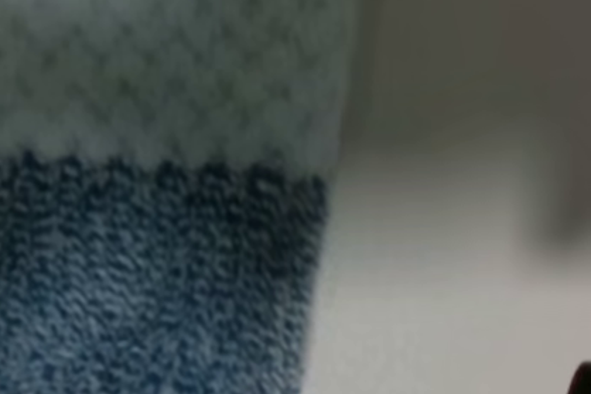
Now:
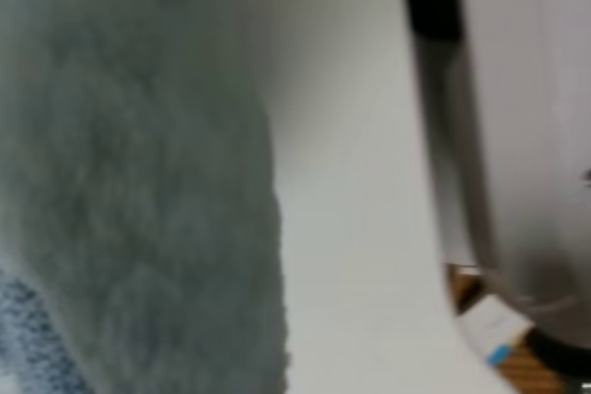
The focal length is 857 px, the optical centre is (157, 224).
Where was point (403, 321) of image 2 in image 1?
out of view
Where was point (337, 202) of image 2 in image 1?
out of view
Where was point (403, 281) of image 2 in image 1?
out of view
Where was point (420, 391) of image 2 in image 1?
out of view
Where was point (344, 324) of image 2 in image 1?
out of view
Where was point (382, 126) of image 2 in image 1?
out of view
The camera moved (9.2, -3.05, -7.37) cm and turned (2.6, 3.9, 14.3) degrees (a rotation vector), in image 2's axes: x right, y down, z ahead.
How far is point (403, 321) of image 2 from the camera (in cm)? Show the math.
Same point in image 1: out of view, so can't triangulate
Depth by eye ≈ 23.5 cm
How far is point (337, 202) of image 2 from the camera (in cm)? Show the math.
Same point in image 1: out of view, so can't triangulate
Depth by eye ≈ 22.5 cm
